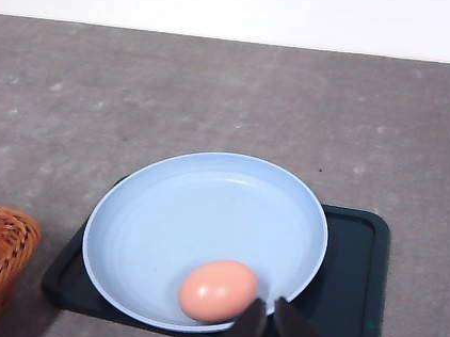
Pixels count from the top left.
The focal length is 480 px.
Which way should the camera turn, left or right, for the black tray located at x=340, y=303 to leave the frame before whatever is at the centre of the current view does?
Left.

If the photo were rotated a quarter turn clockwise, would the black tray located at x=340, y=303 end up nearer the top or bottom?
Bottom.

